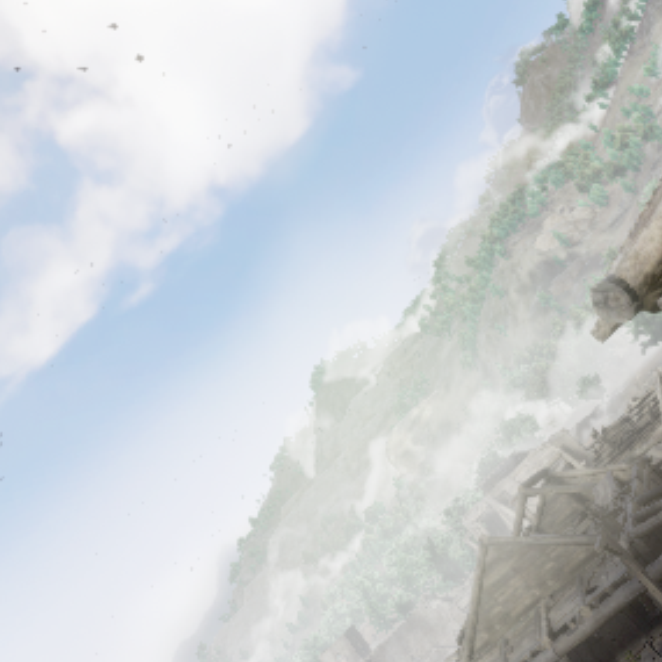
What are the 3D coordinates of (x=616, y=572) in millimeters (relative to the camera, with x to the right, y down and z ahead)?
(10501, 8501, 30347)

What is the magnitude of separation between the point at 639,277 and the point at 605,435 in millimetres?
55212

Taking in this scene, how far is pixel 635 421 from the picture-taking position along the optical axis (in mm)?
58050

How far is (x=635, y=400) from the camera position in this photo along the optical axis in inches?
2238

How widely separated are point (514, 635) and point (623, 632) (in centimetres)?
416

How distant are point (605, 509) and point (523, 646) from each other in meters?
8.90

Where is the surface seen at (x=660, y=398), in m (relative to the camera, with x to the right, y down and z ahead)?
(22.85, 3.99, 54.90)

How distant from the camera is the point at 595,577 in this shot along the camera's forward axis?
31.5 meters

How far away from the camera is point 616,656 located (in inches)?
1253

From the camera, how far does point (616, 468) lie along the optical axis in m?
44.6

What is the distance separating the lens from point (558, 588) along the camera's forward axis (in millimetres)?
32721

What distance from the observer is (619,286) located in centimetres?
523

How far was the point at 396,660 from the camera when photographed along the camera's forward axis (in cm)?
8466

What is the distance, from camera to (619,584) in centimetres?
3158

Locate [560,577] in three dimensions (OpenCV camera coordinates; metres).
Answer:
(9.11, 9.38, 32.71)
